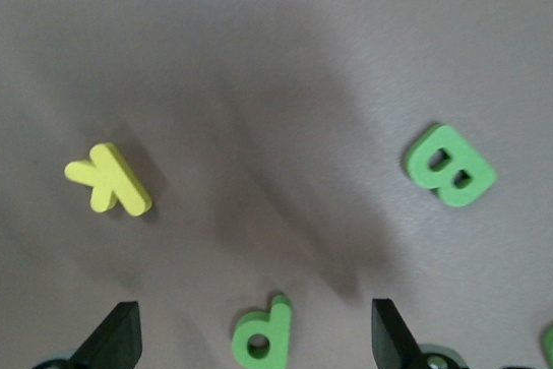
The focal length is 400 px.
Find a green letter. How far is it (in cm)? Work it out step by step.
Pixel: (270, 358)
Opposite edges: (235, 330), (288, 334)
Span in pixels = √((288 - 235)² + (334 - 330)²) = 53 px
Actual span ≈ 2.3 cm
Distance from the camera = focal length · actual span / span in pixels = 400 · 2.3 / 53 = 17.4 cm
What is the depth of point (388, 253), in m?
0.164
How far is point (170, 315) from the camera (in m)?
0.174
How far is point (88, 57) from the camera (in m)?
0.161
